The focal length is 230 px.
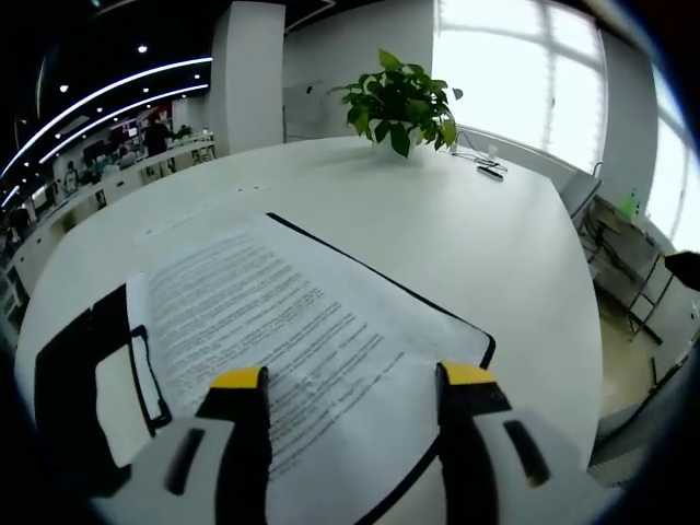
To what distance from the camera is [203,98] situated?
416.7cm

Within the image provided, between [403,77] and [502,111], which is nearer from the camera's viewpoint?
[403,77]

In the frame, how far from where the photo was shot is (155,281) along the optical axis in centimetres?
17.1

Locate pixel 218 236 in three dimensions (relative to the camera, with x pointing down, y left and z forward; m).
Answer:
(-0.031, 0.161, 0.242)

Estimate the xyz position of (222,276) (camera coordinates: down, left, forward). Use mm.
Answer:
(13, 118, 186)

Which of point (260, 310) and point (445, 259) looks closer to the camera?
point (260, 310)

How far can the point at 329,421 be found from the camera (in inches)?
3.85

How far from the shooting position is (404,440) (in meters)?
0.09

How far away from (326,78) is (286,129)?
42.84 inches

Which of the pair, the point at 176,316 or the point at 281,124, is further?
the point at 281,124

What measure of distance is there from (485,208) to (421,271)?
271mm

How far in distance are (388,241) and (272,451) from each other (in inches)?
9.18

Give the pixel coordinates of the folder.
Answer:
(71, 395)

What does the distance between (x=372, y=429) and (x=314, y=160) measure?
0.66m

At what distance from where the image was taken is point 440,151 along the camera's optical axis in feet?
3.18

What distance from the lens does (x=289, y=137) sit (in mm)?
3158

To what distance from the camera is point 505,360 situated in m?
0.14

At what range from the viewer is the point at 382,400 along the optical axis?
108 mm
